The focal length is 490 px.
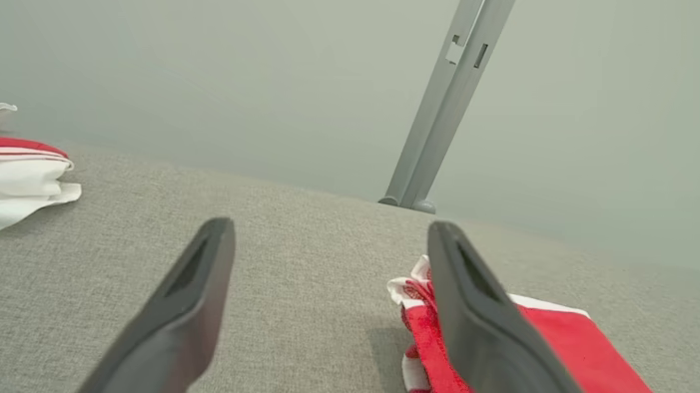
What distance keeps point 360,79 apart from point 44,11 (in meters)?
0.43

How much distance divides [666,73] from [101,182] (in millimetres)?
818

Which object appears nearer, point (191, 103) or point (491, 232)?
point (491, 232)

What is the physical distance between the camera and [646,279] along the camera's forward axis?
20.22 inches

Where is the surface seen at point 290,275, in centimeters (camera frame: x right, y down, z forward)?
(-3.9, 5.2, 31.5)

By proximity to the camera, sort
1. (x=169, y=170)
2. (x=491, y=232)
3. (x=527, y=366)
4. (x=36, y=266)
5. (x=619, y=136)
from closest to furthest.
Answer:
1. (x=527, y=366)
2. (x=36, y=266)
3. (x=169, y=170)
4. (x=491, y=232)
5. (x=619, y=136)

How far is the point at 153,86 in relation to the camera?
0.67 meters

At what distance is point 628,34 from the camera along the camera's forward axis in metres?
0.74

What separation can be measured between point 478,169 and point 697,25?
37.3 centimetres

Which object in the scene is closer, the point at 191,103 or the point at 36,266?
the point at 36,266

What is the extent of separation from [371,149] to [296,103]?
0.14 meters

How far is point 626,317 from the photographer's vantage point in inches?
16.28

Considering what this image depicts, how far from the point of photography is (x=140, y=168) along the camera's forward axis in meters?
0.39

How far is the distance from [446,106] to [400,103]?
0.243 ft

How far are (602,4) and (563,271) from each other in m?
0.45

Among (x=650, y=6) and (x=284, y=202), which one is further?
(x=650, y=6)

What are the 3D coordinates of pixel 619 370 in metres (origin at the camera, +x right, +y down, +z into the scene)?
(0.158, 0.102, 0.292)

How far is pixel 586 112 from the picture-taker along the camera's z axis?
79.3cm

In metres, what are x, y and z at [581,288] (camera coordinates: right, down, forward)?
(0.200, 0.081, 0.435)

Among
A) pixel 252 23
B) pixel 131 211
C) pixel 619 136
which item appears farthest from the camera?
pixel 619 136

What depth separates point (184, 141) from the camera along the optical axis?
713 mm

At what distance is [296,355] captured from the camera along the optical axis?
0.842 feet

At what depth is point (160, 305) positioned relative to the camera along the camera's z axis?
0.257 feet
